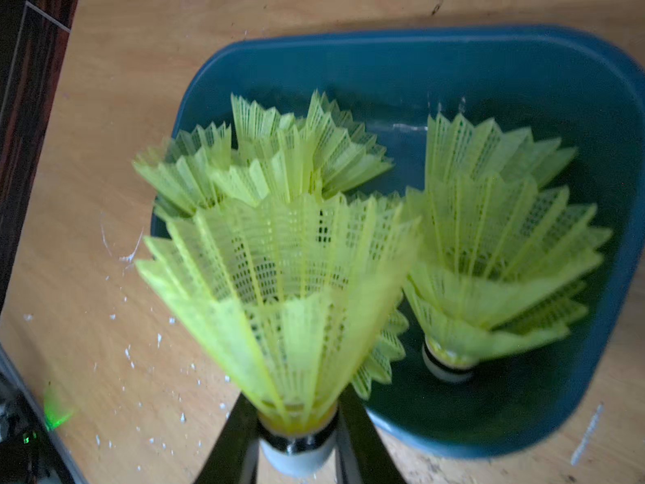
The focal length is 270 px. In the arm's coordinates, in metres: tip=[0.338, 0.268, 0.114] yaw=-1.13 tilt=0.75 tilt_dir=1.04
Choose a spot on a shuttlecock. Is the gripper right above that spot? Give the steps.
Shuttlecock: at (510, 243)
Spot straight below the gripper: (359, 343)
Gap right in the picture ≈ 0.074 m
Gap up in the picture ≈ 0.052 m
Picture right, in the arm's axes = (cos(yaw), sin(yaw)) = (cos(-1.13), sin(-1.13)) = (0.427, -0.904)
Picture up, in the arm's axes = (-sin(yaw), cos(yaw)) = (0.904, 0.427)
Move = gap right × picture right + gap up × picture up = 0.074 × (0.427, -0.904) + 0.052 × (0.904, 0.427) = (0.079, -0.045) m
Goal = tip + move = (0.338, 0.268) + (0.079, -0.045) = (0.417, 0.223) m
Distance to move = √(0.079² + (-0.045)²) = 0.091 m
Lined up (within 0.02 m)? 0.091 ≥ 0.02, so no
